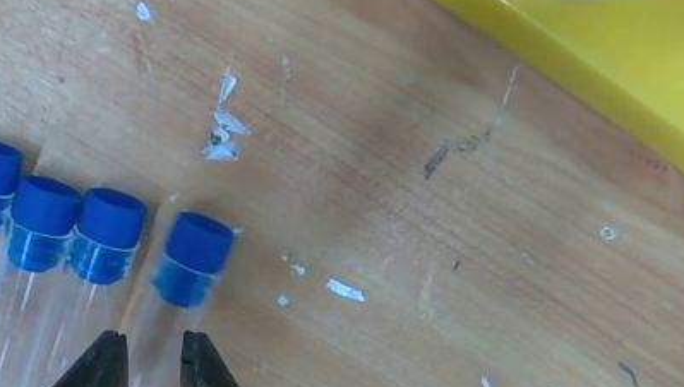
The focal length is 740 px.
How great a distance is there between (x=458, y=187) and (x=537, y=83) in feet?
0.08

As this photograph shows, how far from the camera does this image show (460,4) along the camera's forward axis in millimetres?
145

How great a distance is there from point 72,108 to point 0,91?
1.5 centimetres

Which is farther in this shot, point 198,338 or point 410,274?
point 410,274

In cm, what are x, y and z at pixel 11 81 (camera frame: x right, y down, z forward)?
(-6.6, -2.3, 14.0)

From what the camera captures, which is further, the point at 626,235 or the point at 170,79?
the point at 626,235

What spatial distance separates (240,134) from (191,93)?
0.01 metres

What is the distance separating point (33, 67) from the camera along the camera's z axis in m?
0.14

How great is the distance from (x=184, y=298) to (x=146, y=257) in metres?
0.01

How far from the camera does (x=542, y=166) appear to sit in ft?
0.52

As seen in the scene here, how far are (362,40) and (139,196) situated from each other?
0.05 m

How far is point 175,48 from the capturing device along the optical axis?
14.4 cm

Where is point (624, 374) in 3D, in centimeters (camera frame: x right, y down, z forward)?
(5.9, 3.9, 17.2)

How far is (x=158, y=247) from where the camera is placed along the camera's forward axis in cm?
15.0

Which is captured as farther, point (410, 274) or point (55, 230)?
point (410, 274)

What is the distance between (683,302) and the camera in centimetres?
17.0

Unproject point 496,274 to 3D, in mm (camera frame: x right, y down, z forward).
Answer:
(31, 17, 163)

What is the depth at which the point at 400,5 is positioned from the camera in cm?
14.9

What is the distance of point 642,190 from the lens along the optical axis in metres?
0.16

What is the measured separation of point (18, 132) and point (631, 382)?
5.56 inches

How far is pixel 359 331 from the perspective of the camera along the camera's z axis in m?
0.16
